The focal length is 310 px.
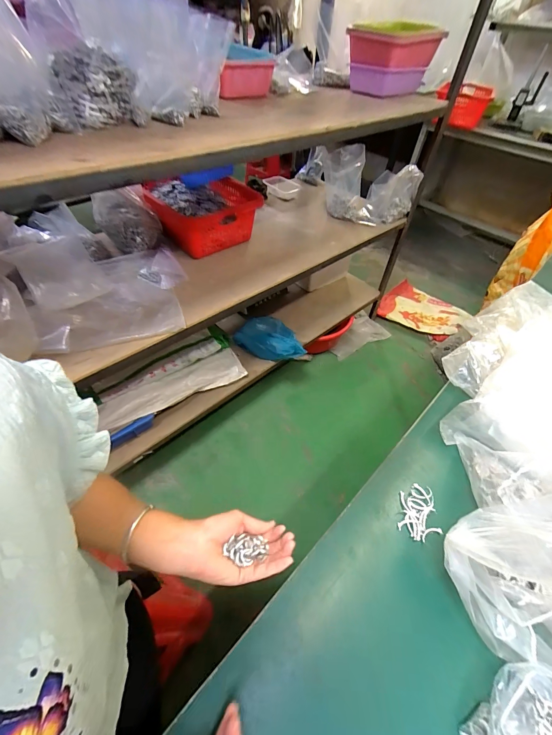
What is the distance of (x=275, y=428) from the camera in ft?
4.088

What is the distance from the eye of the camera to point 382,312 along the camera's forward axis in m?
1.729

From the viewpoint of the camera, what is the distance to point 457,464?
17.60 inches

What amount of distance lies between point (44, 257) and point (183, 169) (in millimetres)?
502

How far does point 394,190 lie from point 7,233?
1.239m

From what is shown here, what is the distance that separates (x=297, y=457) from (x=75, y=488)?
3.130 feet

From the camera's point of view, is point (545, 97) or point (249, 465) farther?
point (545, 97)

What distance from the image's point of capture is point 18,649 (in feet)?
0.571

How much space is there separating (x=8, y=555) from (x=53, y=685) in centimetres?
8.6

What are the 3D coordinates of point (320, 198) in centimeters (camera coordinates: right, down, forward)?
(19.8, -74.9, 134.9)

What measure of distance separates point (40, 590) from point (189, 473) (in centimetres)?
97.7

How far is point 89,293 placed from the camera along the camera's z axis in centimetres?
83.4

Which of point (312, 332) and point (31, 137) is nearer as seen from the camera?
point (31, 137)

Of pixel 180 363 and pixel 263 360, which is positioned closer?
pixel 180 363

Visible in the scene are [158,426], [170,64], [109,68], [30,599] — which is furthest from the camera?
[158,426]

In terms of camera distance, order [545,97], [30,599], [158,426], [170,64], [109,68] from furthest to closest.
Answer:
[545,97] → [158,426] → [170,64] → [109,68] → [30,599]

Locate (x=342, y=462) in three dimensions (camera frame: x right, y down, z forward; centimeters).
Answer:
(24.7, 35.3, 113.1)

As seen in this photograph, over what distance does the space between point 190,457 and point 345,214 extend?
112.2 cm

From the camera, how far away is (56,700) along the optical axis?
0.609 feet

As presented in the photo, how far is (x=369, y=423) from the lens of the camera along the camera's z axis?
1.233 meters

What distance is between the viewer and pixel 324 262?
1.034m

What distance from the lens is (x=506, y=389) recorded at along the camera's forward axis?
0.442 metres

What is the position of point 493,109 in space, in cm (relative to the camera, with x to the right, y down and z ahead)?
(118.9, -141.0, 166.5)
